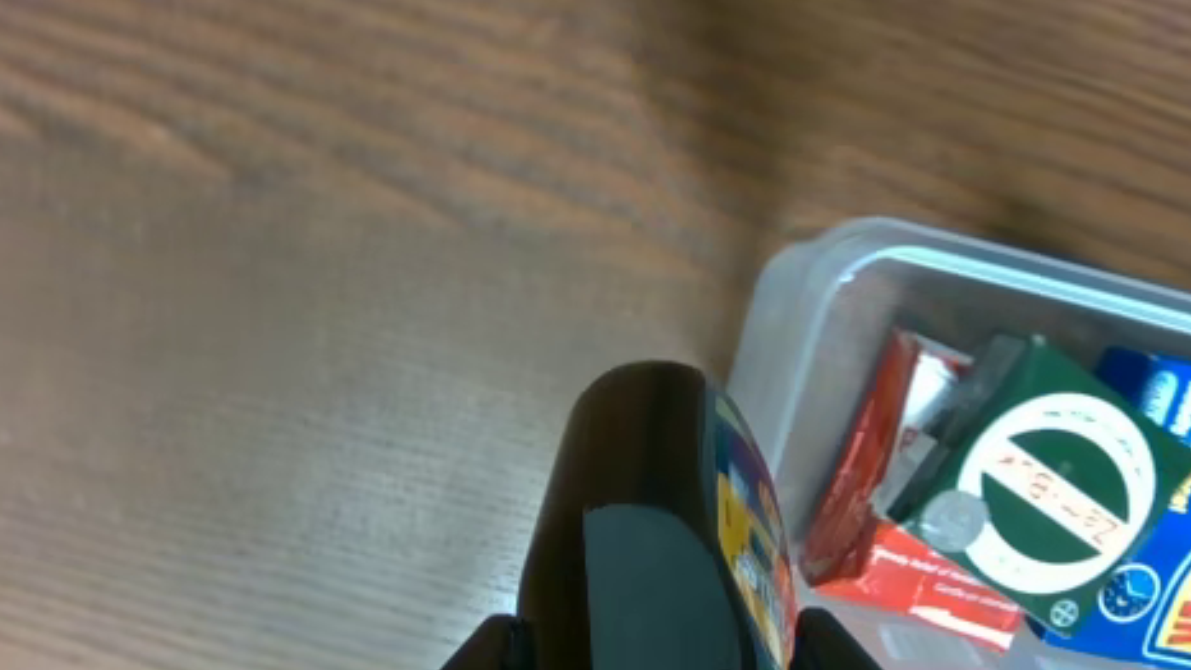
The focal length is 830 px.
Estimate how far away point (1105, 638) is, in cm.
27.2
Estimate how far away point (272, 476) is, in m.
0.282
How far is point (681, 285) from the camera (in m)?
0.274
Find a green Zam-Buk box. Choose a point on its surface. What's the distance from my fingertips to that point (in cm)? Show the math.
Where the fingertips would meet: at (630, 655), depth ≈ 9.5 cm
Green Zam-Buk box: at (1049, 476), depth ≈ 21.9 cm
Ahead = object depth - fingertip depth = 21.9 - 9.5 = 12.4 cm
Right of the fingertips ≈ 11.0 cm
Down from the fingertips ≈ -0.3 cm
Straight-line distance = √(ahead² + right² + down²) = √(12.4² + 11.0² + (-0.3)²) = 16.6 cm
